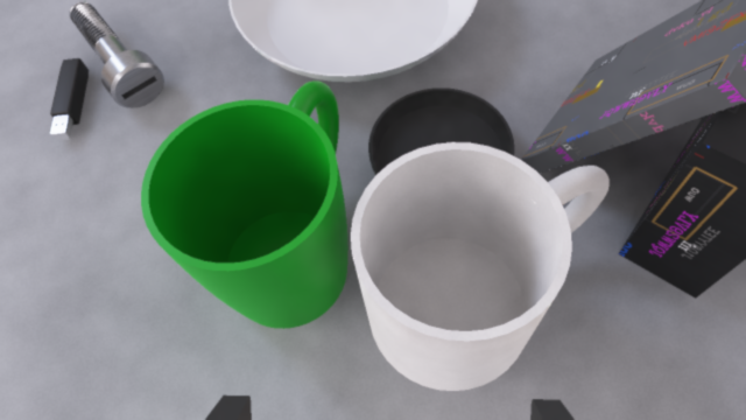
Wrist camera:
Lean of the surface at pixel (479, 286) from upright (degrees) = 90
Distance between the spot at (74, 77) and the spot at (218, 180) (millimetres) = 150
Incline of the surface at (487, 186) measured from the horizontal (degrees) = 90
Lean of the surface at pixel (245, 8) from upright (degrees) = 37
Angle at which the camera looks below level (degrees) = 62
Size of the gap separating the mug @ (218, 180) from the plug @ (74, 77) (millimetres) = 121
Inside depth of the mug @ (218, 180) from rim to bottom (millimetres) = 78
